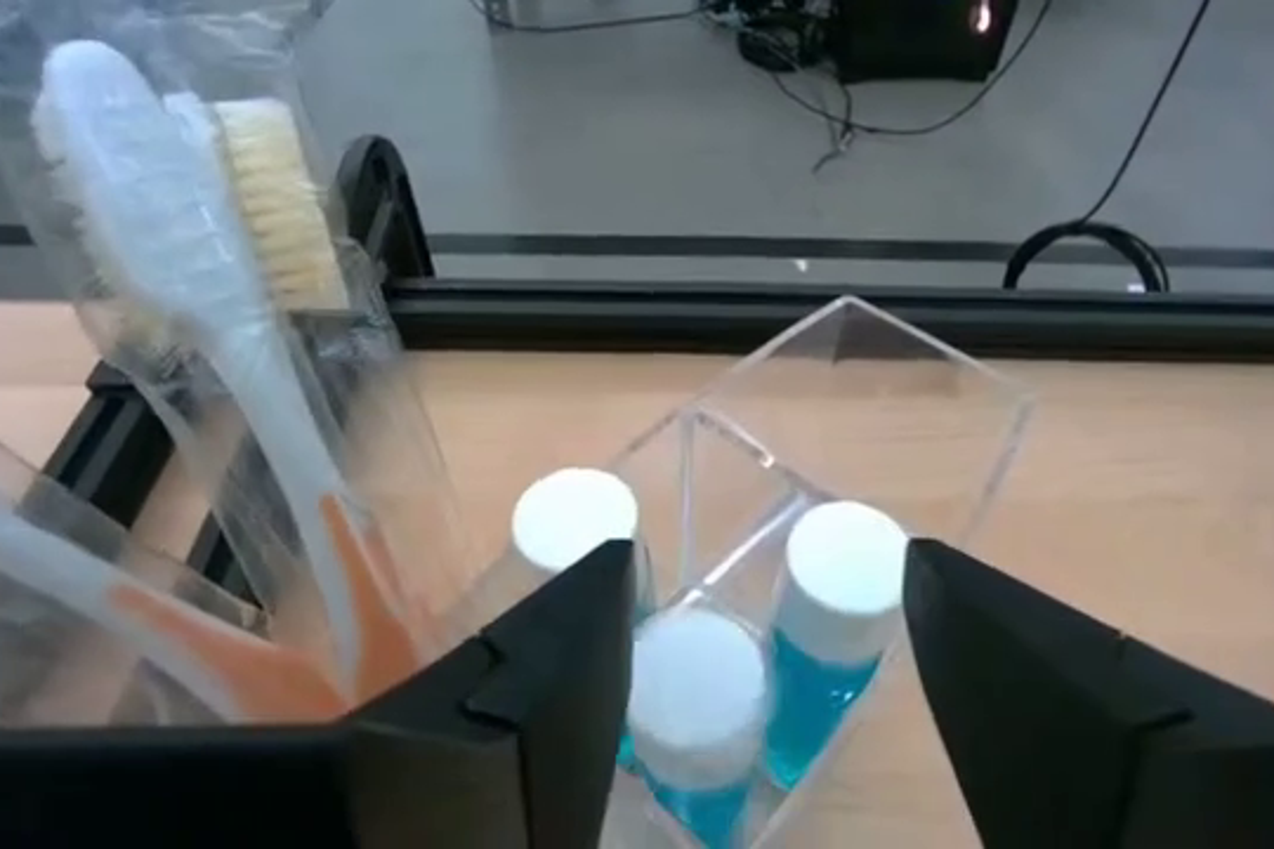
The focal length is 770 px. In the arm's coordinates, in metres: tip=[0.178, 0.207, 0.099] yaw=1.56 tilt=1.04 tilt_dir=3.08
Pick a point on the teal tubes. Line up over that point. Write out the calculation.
Teal tubes: at (843, 619)
Spot straight below the gripper: (746, 635)
Gap right in the image ≈ 0.016 m
Gap up in the image ≈ 0.002 m
Image right, in the arm's axes = (cos(yaw), sin(yaw)) = (cos(1.56), sin(1.56)) = (0.011, 1.000)
Image up, in the arm's axes = (-sin(yaw), cos(yaw)) = (-1.000, 0.011)
Move = gap right × image right + gap up × image up = 0.016 × (0.011, 1.000) + 0.002 × (-1.000, 0.011) = (-0.002, 0.016) m
New position = tip + move = (0.178, 0.207) + (-0.002, 0.016) = (0.176, 0.223) m
Length of the move = √((-0.002)² + 0.016²) = 0.016 m
Lined up before the move (within 0.02 m)? 0.016 < 0.02, so yes
